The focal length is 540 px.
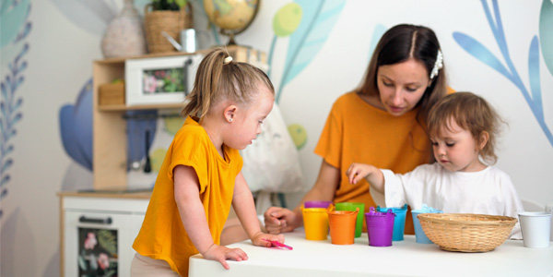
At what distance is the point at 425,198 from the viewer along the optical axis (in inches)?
67.3

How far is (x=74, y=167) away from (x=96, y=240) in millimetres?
859

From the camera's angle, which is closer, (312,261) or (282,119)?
(312,261)

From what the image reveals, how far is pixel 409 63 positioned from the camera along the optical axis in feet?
5.72

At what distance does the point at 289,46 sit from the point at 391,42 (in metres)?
0.90

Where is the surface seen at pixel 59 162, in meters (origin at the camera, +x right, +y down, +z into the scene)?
(-1.35, 0.15, 3.34)

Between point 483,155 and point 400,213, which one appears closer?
point 400,213

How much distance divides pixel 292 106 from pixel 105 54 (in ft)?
3.54

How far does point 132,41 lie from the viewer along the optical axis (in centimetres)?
284

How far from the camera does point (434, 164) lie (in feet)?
5.74

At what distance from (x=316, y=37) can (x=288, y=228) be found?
47.8 inches

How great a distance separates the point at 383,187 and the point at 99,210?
1.50 metres

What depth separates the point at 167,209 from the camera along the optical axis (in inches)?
52.5

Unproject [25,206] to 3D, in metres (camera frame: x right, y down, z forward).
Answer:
(-1.60, 0.43, 3.43)

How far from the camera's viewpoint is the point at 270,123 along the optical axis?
7.91 feet

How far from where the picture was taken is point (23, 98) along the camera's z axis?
3453 millimetres

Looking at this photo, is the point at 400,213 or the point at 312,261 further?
the point at 400,213

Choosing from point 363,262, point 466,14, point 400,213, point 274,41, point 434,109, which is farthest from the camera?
point 274,41

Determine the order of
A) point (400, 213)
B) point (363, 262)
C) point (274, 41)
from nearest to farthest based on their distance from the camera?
point (363, 262), point (400, 213), point (274, 41)

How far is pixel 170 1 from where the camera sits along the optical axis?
2742 mm

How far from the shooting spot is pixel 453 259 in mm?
1130

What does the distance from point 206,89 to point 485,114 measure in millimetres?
885

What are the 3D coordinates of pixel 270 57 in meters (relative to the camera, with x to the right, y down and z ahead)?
(-0.03, -0.40, 2.67)
